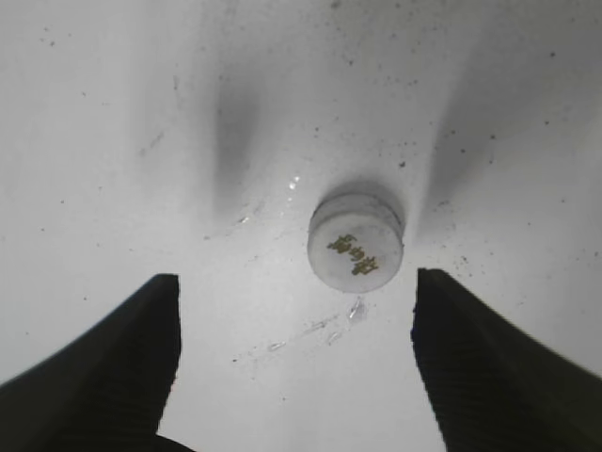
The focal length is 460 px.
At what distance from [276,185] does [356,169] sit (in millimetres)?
25

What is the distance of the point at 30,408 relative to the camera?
0.215 ft

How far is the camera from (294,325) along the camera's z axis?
0.166 meters

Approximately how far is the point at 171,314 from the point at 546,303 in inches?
4.55

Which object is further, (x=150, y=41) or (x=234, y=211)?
(x=234, y=211)

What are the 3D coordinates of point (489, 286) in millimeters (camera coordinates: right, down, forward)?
(60, 25, 148)

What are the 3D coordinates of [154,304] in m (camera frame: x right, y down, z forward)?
(-0.032, 0.021, 0.100)

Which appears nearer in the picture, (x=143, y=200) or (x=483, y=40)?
(x=483, y=40)

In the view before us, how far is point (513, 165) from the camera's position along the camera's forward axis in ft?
0.427

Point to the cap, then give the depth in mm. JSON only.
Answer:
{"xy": [356, 243], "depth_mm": 136}

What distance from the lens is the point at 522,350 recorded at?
0.263ft

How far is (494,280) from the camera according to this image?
14.7 cm

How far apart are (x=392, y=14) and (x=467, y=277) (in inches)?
3.26

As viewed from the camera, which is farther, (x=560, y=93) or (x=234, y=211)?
(x=234, y=211)

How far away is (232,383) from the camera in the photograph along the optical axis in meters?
0.182

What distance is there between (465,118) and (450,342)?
6.2cm

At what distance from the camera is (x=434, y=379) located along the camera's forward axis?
0.106m

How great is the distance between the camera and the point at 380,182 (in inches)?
5.43
